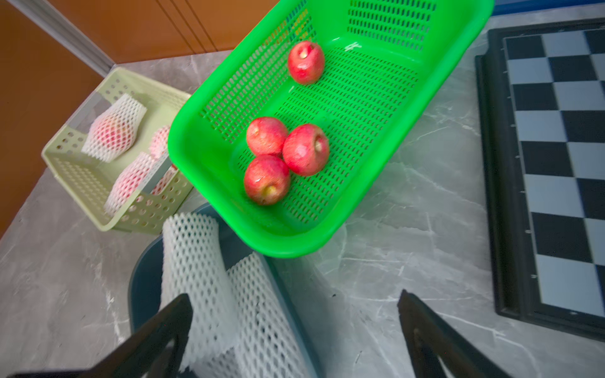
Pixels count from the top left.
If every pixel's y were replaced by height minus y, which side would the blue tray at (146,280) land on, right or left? Left
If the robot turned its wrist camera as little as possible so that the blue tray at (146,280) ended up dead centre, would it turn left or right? Left
